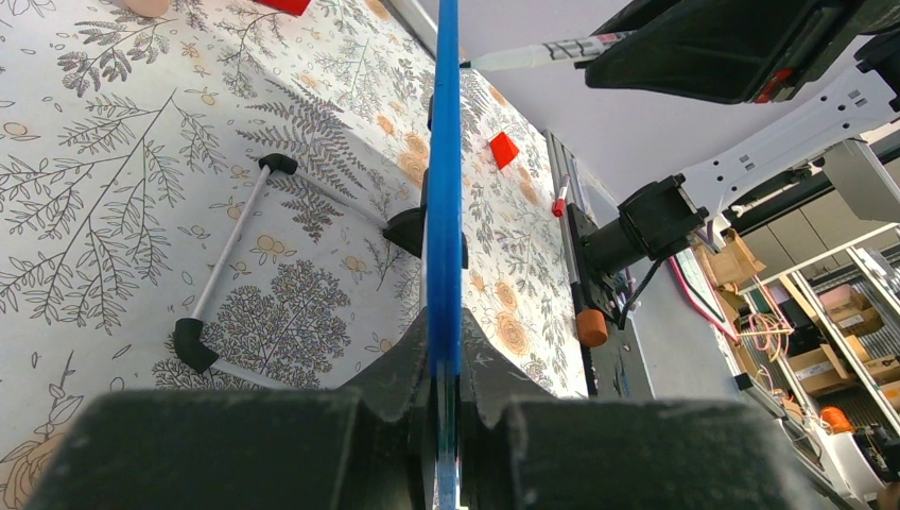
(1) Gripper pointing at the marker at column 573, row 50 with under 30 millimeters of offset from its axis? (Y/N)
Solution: N
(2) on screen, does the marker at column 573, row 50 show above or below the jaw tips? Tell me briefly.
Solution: The marker at column 573, row 50 appears above the jaw tips in the photo.
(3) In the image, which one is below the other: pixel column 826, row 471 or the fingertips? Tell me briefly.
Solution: In the image, pixel column 826, row 471 is below the fingertips.
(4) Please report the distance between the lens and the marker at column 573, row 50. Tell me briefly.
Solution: The marker at column 573, row 50 is at a depth of 216 millimeters.
